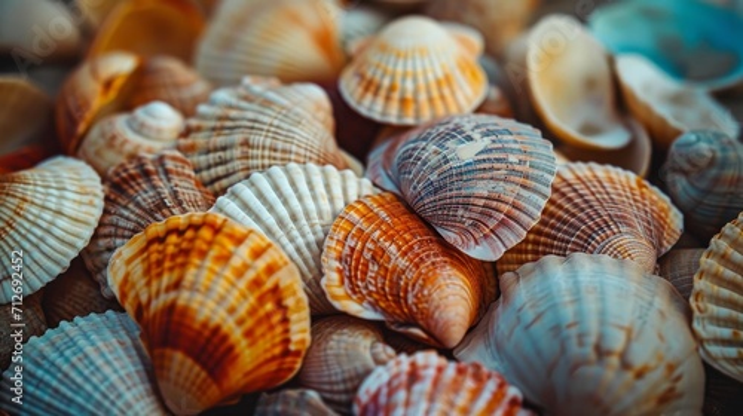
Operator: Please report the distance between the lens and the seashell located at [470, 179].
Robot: About 21.5cm from the camera.
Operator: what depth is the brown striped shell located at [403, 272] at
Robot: 20.9cm or so.
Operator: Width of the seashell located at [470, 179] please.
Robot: 4.0cm wide.
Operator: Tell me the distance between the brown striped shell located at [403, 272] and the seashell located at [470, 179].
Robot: Roughly 2.5cm.
